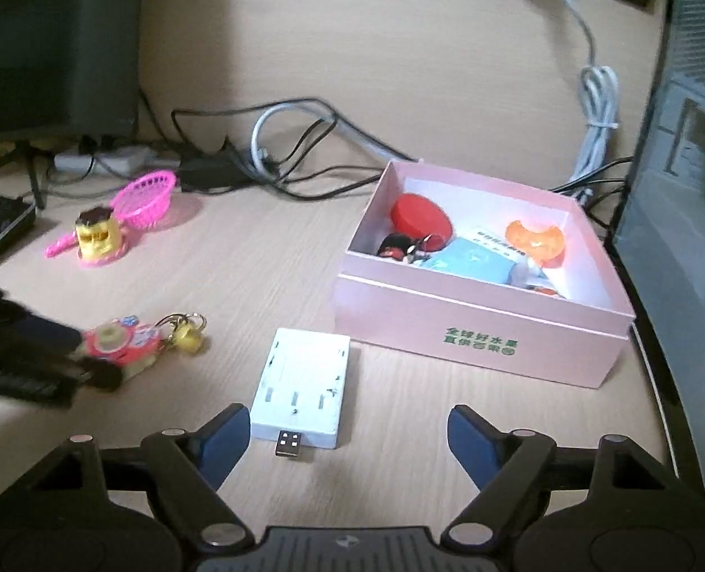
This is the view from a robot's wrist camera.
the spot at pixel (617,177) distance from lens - 39 centimeters
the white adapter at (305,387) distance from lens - 24 centimeters
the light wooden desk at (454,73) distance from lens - 42 centimeters
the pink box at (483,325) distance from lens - 25 centimeters
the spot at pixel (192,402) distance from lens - 24 centimeters
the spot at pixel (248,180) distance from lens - 49 centimeters
